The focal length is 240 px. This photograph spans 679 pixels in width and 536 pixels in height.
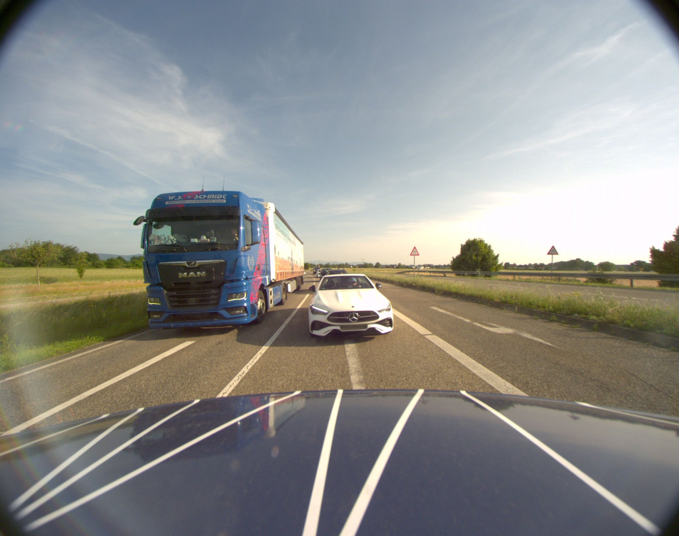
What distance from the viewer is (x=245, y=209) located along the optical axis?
251 inches

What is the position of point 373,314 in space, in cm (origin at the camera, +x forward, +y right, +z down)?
(480, 66, 89)

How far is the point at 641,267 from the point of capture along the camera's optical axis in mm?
18913

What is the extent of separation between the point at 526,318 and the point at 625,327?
203cm

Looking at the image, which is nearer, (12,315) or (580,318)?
(580,318)

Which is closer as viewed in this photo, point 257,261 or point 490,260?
point 257,261

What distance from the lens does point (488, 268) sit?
3130cm

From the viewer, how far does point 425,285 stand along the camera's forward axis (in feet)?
49.9

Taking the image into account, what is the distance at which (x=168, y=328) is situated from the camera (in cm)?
555

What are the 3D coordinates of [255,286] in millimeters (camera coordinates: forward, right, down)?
(6443, -2315, 425)

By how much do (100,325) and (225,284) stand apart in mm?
6145

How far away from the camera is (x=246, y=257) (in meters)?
6.06

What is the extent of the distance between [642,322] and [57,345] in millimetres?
13860

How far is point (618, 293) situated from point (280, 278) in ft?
52.4

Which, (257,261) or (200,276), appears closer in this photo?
(200,276)

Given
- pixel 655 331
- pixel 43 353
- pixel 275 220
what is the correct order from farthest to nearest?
pixel 275 220 > pixel 43 353 > pixel 655 331

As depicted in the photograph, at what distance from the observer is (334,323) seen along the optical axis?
14.9 ft

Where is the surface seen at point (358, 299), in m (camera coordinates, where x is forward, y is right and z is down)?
(5.44, 0.41, 0.66)

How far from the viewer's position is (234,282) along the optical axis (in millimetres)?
5606

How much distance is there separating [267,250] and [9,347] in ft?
21.4

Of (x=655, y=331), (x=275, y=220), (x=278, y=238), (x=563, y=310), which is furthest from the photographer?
(x=278, y=238)

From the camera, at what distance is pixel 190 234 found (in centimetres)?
691

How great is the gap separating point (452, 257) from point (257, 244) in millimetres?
34548
